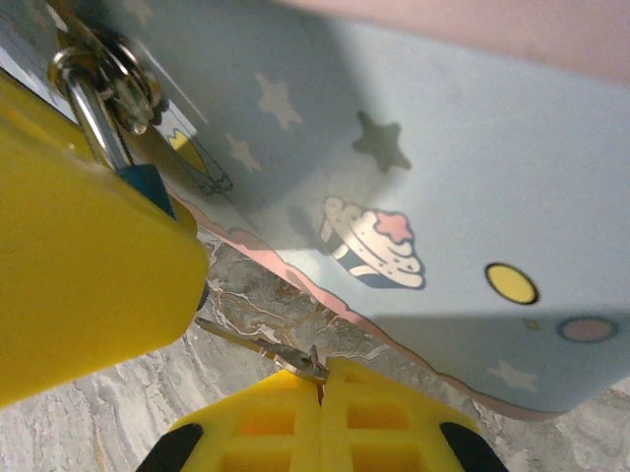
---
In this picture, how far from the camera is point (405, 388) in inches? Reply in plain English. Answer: Estimated at 3.0 in.
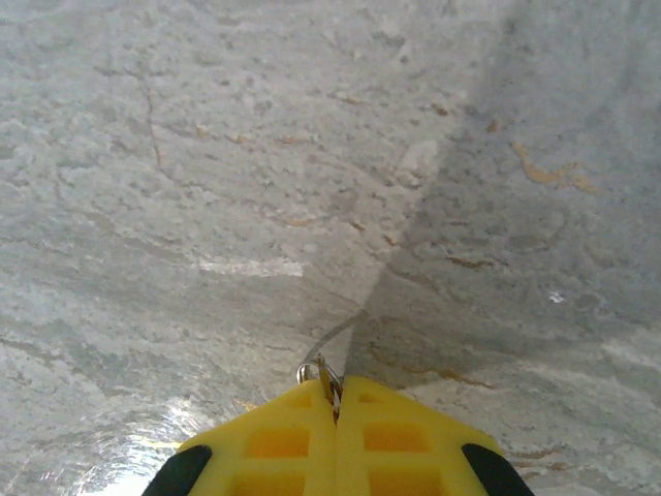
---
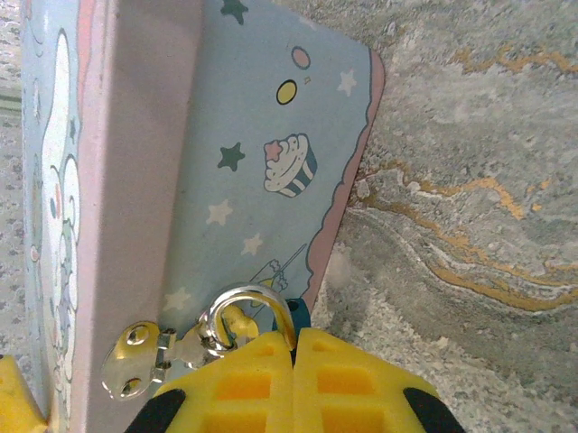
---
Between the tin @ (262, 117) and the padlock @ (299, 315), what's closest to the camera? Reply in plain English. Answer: The tin is closest.
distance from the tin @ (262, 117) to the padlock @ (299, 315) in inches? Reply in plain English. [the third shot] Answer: About 2.2 in apart.
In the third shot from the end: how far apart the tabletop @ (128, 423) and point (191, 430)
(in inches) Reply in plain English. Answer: About 4.4 in apart.
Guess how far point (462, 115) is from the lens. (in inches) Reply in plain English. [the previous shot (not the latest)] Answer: That's 2.7 in.
